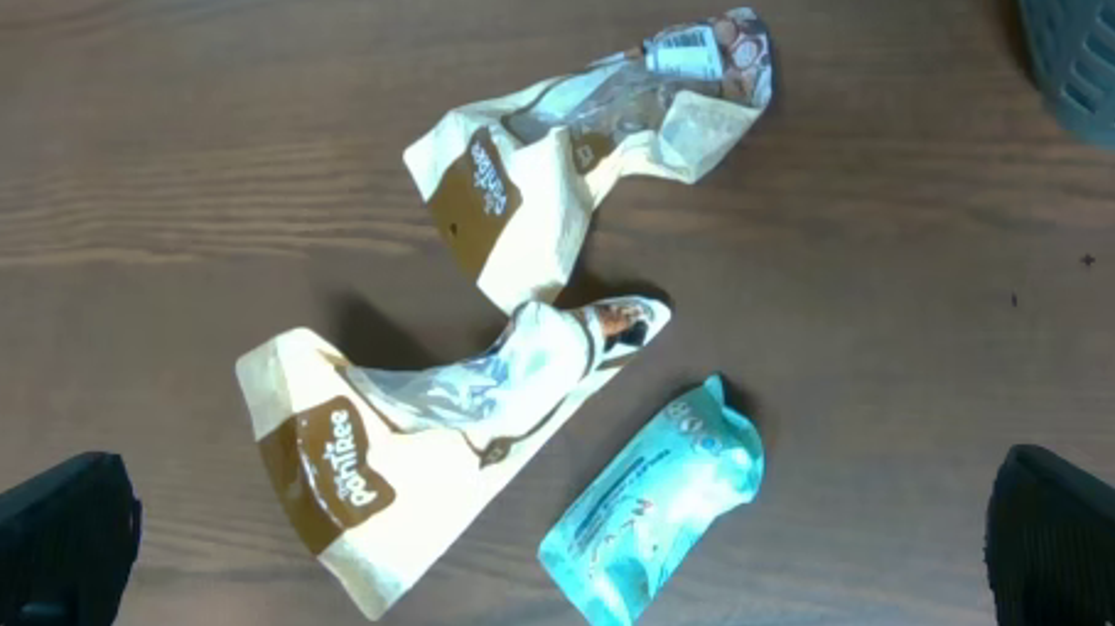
How much jaw opening does the teal packet at [683, 475] require?
=> 5.3 cm.
depth of the tan packet at [519, 160]
=> 41.9 cm.
please estimate depth for the teal packet at [683, 475]
=> 35.2 cm.
Could you work out the distance between the tan packet at [519, 160] and the teal packet at [683, 475]?
=> 17.4 cm.
Longest visible extent of the teal packet at [683, 475]?
=> 11.2 cm.
